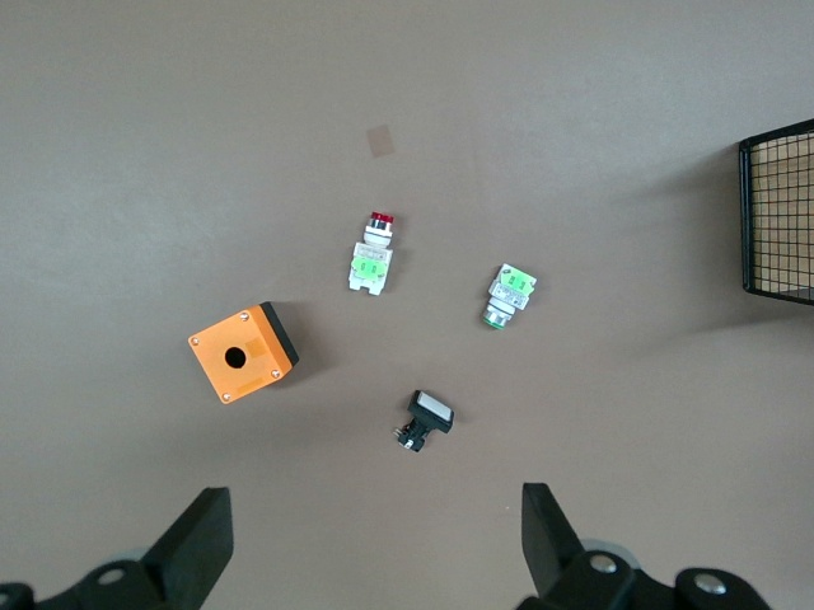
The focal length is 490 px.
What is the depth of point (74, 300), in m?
0.551
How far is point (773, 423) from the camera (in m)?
0.543
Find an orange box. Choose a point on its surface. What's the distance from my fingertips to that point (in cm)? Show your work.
Where the fingertips would meet: at (380, 496), depth: about 16.4 cm
Orange box: at (244, 352), depth: about 48.8 cm
Ahead = object depth - fingertip depth = 48.8 - 16.4 = 32.4 cm
Right of the fingertips: about -15.4 cm
Down from the fingertips: about -2.0 cm
Distance = sqrt(ahead^2 + right^2 + down^2) = sqrt(32.4^2 + (-15.4)^2 + (-2.0)^2) = 35.9 cm
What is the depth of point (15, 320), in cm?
55.8
